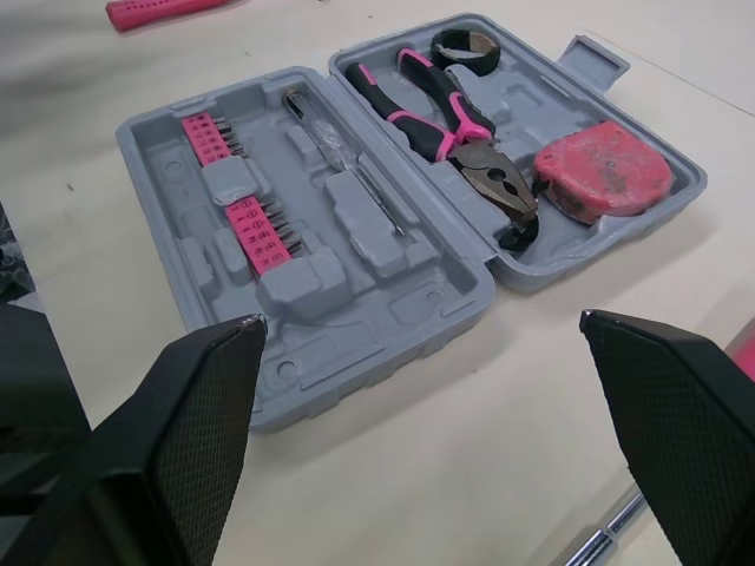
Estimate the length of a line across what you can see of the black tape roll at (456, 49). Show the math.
True span ≈ 4.4 cm
Edges: (432, 44), (499, 58)
Span in pixels = √((499 − 432)² + (58 − 44)²) = 68 px
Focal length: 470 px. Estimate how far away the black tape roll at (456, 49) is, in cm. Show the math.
Depth = focal length × true span / span in pixels = 470 × 4.4 / 68 = 30.4 cm
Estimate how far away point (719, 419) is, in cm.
6.1
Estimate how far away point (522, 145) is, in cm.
25.2
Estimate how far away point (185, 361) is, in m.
0.07
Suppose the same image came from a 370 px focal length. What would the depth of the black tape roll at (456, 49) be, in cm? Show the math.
Depth = focal length × true span / span in pixels = 370 × 4.4 / 68 = 23.9 cm
